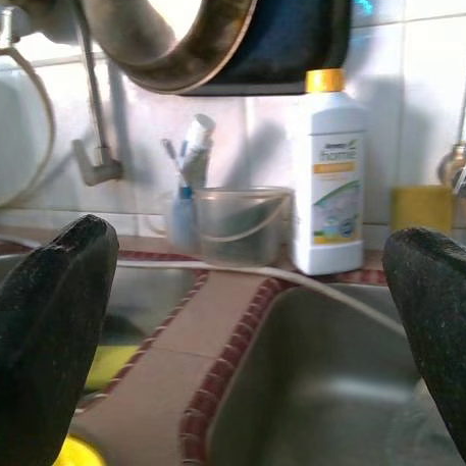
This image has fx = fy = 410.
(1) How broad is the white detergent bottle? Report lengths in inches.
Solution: 2.8 inches.
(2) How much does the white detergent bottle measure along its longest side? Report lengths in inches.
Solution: 8.7 inches.
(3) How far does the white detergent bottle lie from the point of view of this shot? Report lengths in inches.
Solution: 16.8 inches.
